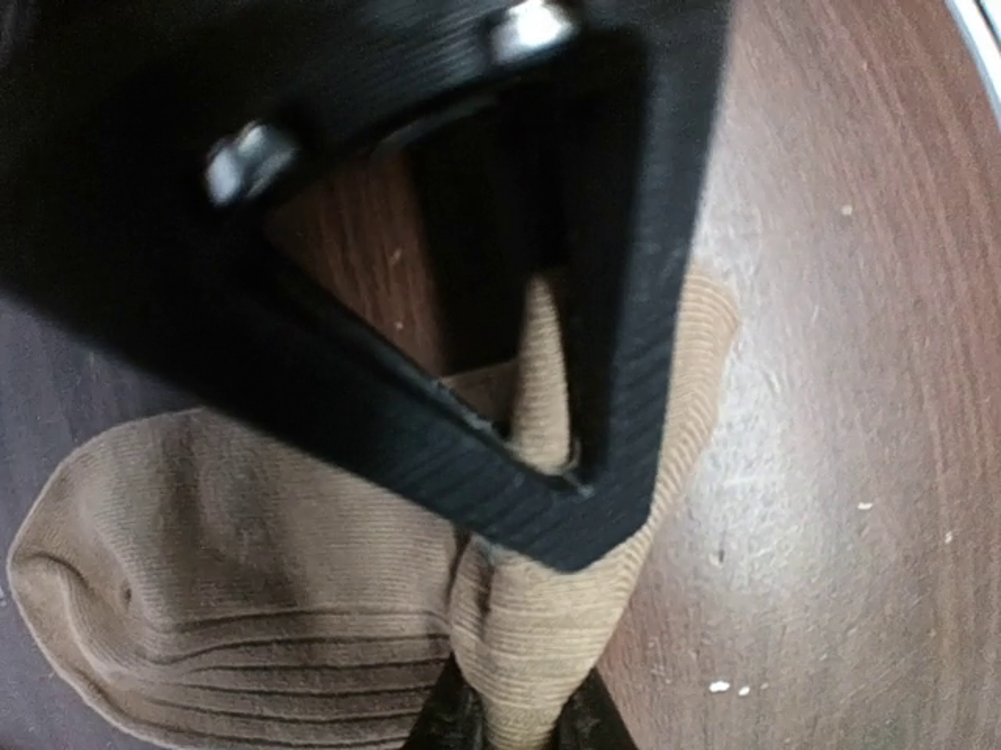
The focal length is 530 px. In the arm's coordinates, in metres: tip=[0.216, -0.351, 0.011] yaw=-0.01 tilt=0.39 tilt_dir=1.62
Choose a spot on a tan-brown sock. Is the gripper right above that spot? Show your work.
Tan-brown sock: pixel (235, 611)
Spot straight below the gripper: (519, 663)
Error right in the image ≈ -0.060 m
Error up in the image ≈ 0.006 m
Image right, in the arm's axes = (cos(yaw), sin(yaw)) = (cos(-0.01), sin(-0.01)) = (1.000, -0.010)
Image up, in the arm's axes = (-sin(yaw), cos(yaw)) = (0.010, 1.000)
Move = error right × image right + error up × image up = -0.060 × (1.000, -0.010) + 0.006 × (0.010, 1.000) = (-0.060, 0.007) m
Target = tip + move = (0.216, -0.351) + (-0.060, 0.007) = (0.156, -0.344) m
Distance to move = √((-0.060)² + 0.007²) = 0.060 m
Lined up (within 0.02 m)? 0.060 ≥ 0.02, so no
